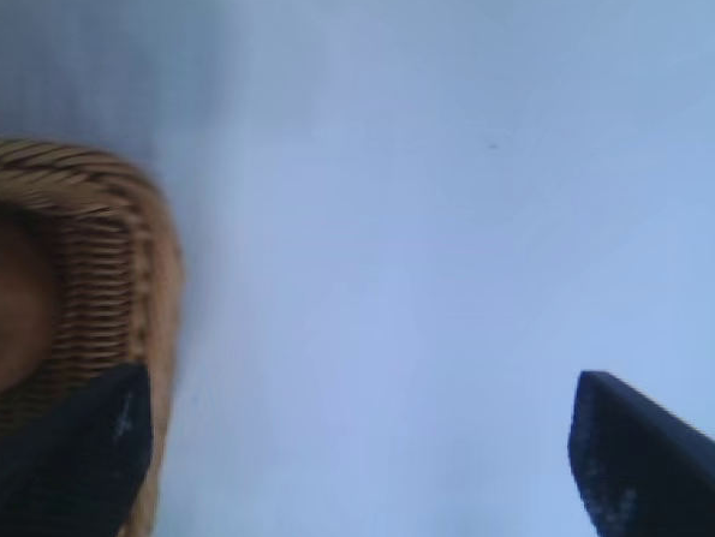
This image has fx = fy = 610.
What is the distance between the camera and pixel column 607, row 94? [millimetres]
292 millimetres
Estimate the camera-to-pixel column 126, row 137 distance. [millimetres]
292 millimetres
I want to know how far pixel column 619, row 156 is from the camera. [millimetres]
297 millimetres
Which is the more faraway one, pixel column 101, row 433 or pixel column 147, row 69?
Pixel column 147, row 69
